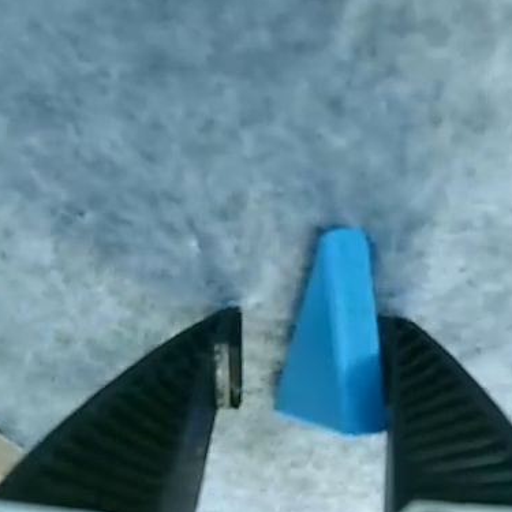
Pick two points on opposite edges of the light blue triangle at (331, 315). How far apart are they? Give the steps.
Real span ≈ 3.3 cm
Opposite edges: (331, 231), (331, 429)
Span in the image = 429 - 231 = 198 px
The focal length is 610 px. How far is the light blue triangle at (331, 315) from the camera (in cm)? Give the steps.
Distance = focal length × real span / span in the image = 610 × 3.3 / 198 = 10.2 cm
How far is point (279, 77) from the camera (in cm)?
9.5
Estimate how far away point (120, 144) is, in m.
0.10
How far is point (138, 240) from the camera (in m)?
0.11
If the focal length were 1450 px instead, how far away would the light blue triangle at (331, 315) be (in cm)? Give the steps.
Distance = focal length × real span / span in the image = 1450 × 3.3 / 198 = 24.2 cm
